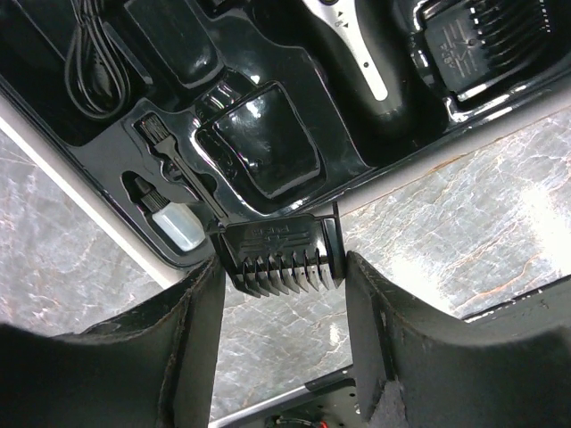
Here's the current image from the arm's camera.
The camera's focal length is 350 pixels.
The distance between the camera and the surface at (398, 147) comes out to 7.2 inches.
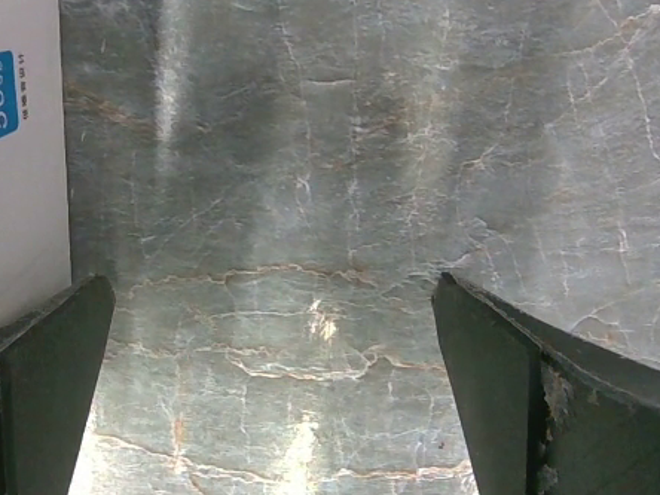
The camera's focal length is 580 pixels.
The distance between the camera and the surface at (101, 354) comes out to 5.5 inches.
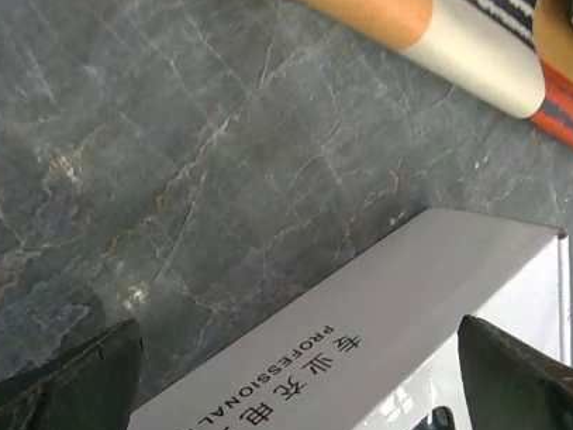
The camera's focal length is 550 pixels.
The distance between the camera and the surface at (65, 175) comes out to 5.7 inches.
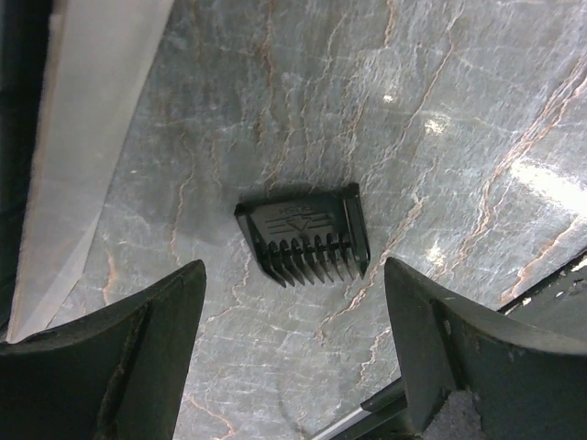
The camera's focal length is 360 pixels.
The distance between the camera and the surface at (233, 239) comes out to 6.3 inches.
